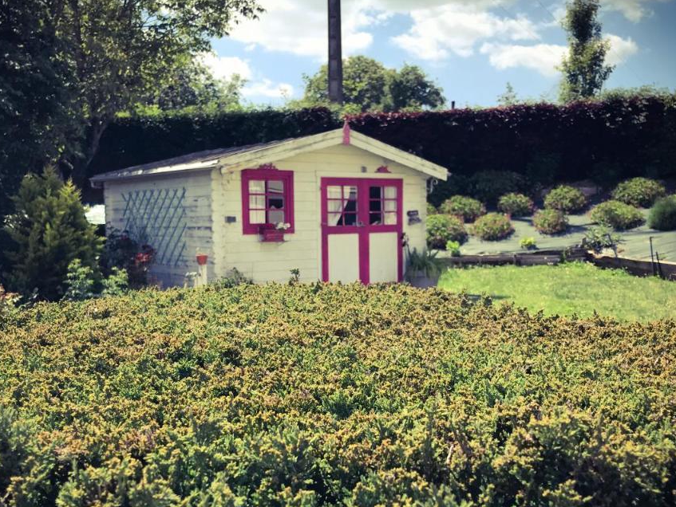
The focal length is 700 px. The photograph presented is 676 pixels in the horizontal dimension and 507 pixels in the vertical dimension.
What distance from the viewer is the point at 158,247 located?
1441cm

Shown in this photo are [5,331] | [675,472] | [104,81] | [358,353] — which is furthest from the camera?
[104,81]

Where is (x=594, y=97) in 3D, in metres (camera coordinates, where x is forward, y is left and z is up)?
(27.25, -9.69, 5.90)

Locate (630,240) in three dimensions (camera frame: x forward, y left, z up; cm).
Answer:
(1747, -715, 31)

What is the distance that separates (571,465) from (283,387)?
65.5 inches

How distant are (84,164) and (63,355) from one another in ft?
54.9

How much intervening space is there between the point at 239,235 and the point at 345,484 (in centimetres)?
1042

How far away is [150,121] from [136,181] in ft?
22.6

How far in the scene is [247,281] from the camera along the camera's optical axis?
11012 mm

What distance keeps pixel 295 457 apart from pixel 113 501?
2.41ft

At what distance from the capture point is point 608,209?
19.6 metres

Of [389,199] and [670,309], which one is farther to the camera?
[389,199]

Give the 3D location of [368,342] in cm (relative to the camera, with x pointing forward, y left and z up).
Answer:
(506, -22, -65)

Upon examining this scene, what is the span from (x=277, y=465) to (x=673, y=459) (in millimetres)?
1620

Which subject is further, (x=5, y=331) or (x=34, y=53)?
(x=34, y=53)

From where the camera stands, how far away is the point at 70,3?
19.2m

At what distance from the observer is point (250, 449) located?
301cm

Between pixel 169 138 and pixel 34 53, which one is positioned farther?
pixel 169 138

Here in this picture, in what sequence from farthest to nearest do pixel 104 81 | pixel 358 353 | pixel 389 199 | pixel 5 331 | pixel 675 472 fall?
1. pixel 104 81
2. pixel 389 199
3. pixel 5 331
4. pixel 358 353
5. pixel 675 472

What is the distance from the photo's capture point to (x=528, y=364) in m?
4.33

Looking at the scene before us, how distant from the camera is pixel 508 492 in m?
2.86

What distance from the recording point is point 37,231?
11.8 metres

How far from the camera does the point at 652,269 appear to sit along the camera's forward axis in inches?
569
